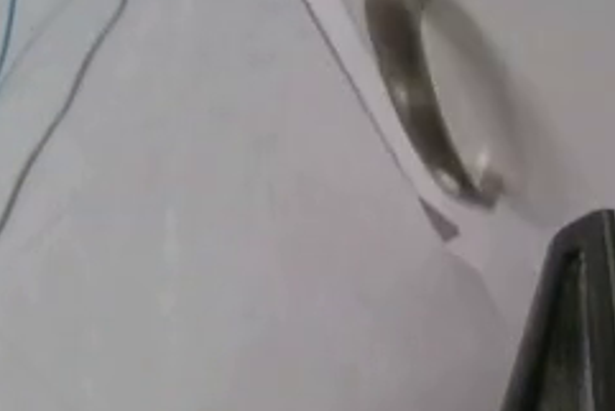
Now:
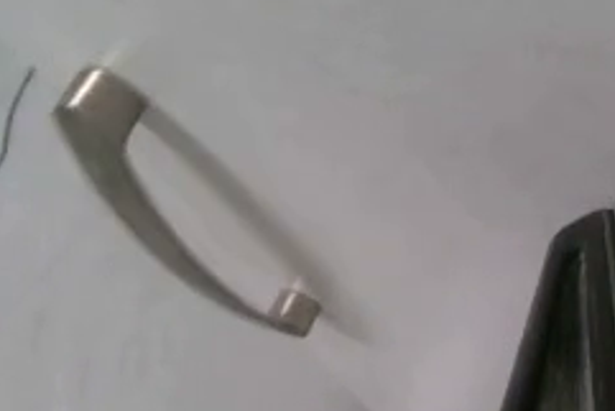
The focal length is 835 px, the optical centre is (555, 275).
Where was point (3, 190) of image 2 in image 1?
[124, 37]
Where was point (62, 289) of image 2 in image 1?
[178, 136]
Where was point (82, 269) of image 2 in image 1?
[198, 118]
